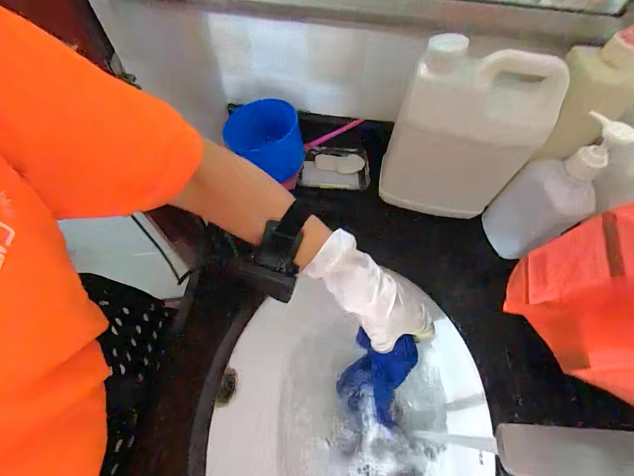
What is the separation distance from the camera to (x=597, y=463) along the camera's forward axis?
220mm

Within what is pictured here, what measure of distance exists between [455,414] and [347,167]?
0.39 metres

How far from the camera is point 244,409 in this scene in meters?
0.44

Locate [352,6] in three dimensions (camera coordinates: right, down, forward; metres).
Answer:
(0.039, -0.257, 0.343)

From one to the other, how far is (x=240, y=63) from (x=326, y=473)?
22.73 inches

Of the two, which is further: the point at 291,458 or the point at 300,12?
the point at 291,458

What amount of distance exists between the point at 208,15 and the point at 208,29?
0.02 metres

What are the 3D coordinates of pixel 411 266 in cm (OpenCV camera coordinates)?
(15.4, 4.6, 50.1)

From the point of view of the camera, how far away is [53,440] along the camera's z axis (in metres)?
0.21

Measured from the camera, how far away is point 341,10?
349 mm

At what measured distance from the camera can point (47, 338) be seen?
208 mm

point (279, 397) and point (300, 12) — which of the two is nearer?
point (300, 12)

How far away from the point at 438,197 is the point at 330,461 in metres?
0.39

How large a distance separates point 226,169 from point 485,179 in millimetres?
318

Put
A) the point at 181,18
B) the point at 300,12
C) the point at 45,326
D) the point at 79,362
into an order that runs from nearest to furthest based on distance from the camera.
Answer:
the point at 45,326, the point at 79,362, the point at 300,12, the point at 181,18

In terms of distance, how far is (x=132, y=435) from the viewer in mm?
347

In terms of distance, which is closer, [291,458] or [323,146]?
[291,458]

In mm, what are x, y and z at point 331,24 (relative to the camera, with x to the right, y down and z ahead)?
(17, -255, 369)

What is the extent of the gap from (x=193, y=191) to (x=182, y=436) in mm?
287

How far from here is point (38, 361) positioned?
0.20 metres

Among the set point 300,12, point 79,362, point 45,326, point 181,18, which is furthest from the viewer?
point 181,18

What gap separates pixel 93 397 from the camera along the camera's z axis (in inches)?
10.16

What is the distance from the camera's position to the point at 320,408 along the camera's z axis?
44.1 cm
